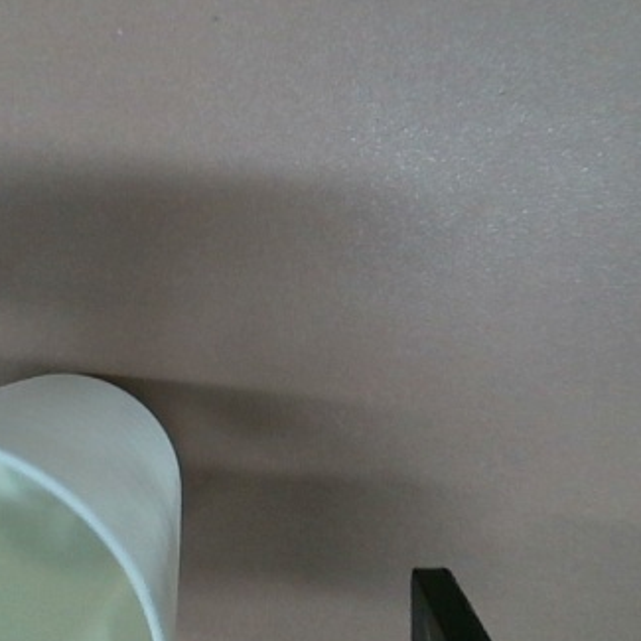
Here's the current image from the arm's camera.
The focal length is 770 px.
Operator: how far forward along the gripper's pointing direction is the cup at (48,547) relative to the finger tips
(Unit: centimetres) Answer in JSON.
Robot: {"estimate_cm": 3.2}
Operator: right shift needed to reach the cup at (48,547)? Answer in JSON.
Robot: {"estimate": false}
